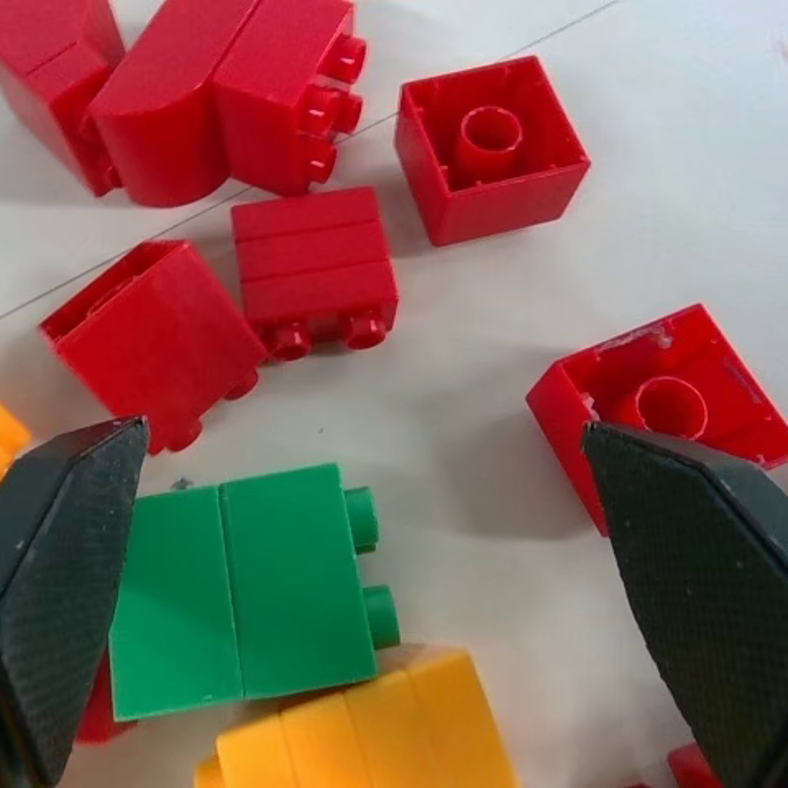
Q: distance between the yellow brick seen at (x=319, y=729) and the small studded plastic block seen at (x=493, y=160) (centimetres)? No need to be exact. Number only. 11
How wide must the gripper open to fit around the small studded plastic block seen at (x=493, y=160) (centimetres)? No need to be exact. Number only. 4
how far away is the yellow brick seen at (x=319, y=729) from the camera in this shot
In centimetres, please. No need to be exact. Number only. 9
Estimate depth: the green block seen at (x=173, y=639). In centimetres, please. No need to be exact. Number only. 10
